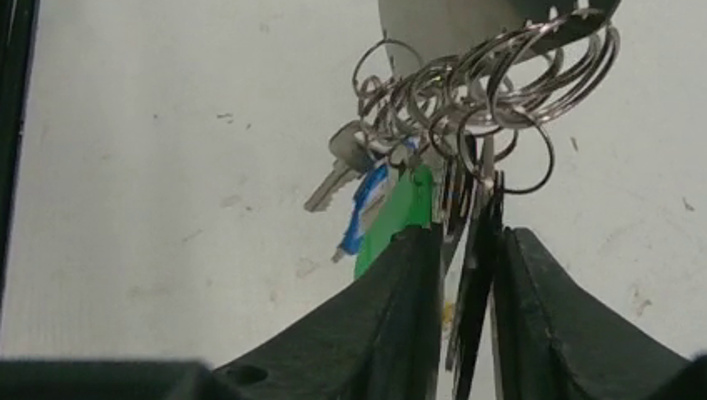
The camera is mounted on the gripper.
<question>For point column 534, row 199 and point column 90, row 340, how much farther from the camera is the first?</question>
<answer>Approx. 9.0 cm.</answer>
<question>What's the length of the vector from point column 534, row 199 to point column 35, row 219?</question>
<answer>Approx. 28.8 cm.</answer>
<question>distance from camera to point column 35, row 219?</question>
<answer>Approx. 41.0 cm.</answer>
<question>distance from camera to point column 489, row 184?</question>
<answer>Approx. 14.2 cm.</answer>
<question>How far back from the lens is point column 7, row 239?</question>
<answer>Approx. 40.4 cm.</answer>
